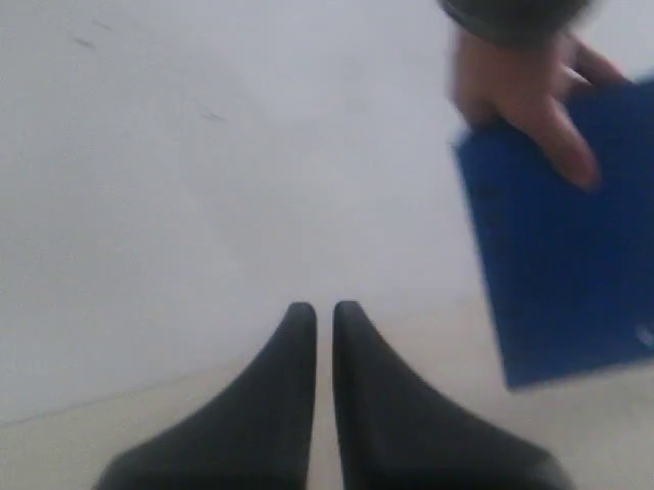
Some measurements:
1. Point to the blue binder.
column 562, row 245
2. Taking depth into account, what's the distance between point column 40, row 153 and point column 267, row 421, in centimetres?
54.1 cm.
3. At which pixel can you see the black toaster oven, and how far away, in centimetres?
Not in the image.
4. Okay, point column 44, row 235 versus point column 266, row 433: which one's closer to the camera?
Point column 266, row 433.
